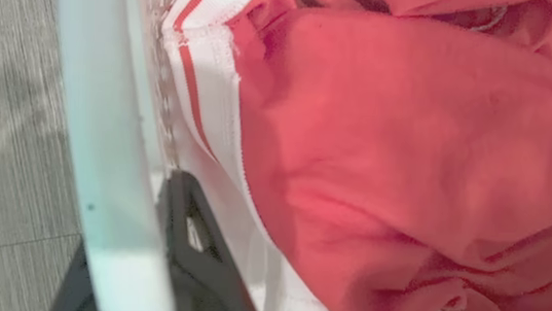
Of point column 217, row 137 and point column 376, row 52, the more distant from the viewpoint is point column 376, row 52.
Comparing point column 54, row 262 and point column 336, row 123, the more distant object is point column 54, row 262.
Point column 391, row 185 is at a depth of 184 mm.
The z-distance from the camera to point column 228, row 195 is 160 mm.
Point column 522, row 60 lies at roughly 180 mm from the camera.
